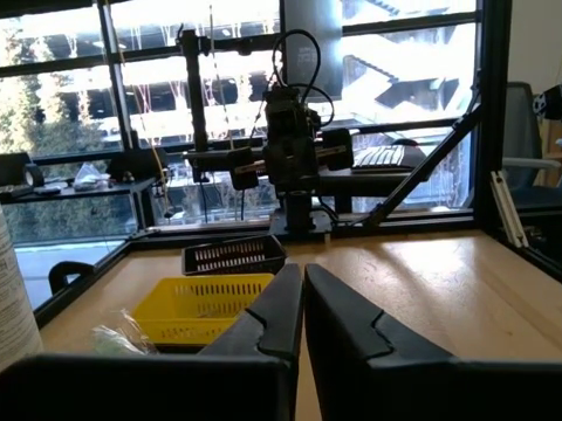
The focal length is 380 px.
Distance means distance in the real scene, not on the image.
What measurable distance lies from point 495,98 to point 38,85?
10.086 ft

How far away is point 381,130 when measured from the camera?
2652 mm

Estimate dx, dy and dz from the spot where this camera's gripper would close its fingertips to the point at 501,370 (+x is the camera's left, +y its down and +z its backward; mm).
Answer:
(-15, -6, 75)

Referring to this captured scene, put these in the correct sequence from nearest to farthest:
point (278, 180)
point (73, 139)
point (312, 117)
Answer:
1. point (278, 180)
2. point (312, 117)
3. point (73, 139)

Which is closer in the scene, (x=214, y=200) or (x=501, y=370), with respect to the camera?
(x=501, y=370)

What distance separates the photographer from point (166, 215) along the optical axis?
2.616 m

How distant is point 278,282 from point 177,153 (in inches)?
109.57

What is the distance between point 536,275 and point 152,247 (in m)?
0.683

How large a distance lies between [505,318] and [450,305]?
61 mm

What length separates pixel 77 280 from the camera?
0.628 m

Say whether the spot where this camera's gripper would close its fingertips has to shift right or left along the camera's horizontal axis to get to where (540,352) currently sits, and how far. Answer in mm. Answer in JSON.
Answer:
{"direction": "right", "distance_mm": 255}

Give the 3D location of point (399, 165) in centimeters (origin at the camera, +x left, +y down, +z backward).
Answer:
(-31.9, -12.1, -104.0)

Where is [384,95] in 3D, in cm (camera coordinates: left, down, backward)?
(-69.9, -78.2, -260.7)

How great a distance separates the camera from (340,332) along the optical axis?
0.224 feet

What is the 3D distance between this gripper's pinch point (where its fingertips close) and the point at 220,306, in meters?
0.409

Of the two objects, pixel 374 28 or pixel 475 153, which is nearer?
pixel 475 153

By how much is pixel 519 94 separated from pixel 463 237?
1.503m

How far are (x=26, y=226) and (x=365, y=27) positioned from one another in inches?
121.83

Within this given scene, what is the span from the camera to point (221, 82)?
2552 mm

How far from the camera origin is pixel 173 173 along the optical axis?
2.706 m

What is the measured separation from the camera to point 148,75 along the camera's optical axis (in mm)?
2672

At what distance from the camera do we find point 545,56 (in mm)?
2198

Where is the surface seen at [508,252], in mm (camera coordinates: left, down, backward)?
(-377, 69, -640)

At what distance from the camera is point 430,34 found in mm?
2516

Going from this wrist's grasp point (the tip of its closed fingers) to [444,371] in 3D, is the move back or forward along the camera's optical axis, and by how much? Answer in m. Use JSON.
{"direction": "back", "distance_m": 0.073}

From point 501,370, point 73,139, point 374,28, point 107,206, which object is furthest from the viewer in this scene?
point 107,206

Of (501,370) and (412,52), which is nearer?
(501,370)
